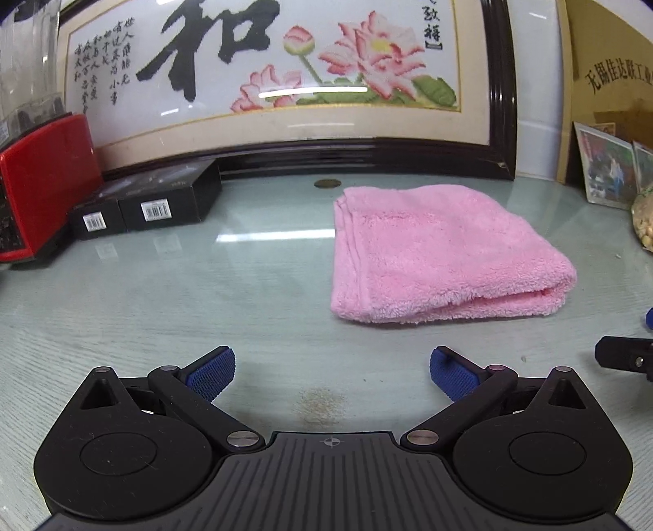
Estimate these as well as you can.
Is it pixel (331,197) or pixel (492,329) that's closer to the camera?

pixel (492,329)

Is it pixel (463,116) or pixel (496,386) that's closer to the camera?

pixel (496,386)

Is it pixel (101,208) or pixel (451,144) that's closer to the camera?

pixel (101,208)

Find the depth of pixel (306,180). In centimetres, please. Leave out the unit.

39.3

